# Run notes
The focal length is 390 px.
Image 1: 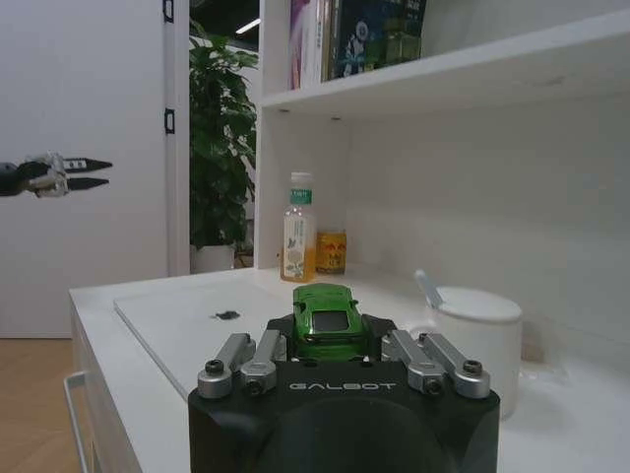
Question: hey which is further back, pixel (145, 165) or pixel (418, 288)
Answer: Comparing pixel (418, 288) and pixel (145, 165), the more distant object is pixel (145, 165).

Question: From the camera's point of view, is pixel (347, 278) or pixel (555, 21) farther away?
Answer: Given pixel (555, 21) and pixel (347, 278), the farther one from the lens is pixel (347, 278).

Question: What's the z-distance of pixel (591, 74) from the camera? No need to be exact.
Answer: The depth of pixel (591, 74) is 0.42 m.

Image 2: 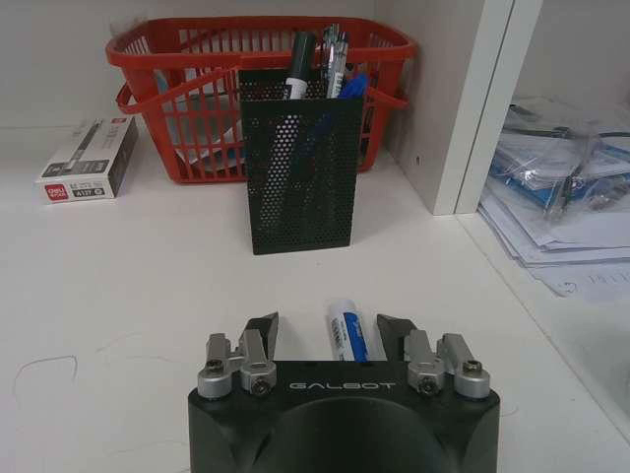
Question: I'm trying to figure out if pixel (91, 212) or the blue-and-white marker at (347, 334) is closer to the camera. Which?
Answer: Of pixel (91, 212) and the blue-and-white marker at (347, 334), the one in front from the camera's view is the blue-and-white marker at (347, 334).

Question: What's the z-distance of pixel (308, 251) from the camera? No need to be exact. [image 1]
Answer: In camera coordinates, pixel (308, 251) has a depth of 0.72 m.

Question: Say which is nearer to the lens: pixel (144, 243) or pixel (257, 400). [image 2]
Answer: Of pixel (144, 243) and pixel (257, 400), the shallower in depth is pixel (257, 400).

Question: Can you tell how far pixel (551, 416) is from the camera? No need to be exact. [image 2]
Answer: The estimated depth of pixel (551, 416) from the camera is 0.18 m.

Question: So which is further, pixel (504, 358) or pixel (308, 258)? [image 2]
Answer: When pixel (504, 358) and pixel (308, 258) are compared by camera distance, the farther is pixel (308, 258).

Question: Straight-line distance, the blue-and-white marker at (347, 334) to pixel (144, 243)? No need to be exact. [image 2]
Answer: Going straight from the blue-and-white marker at (347, 334) to pixel (144, 243) covers 0.16 m.

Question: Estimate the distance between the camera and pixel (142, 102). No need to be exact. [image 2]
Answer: From the look of it, pixel (142, 102) is 0.29 m from the camera.

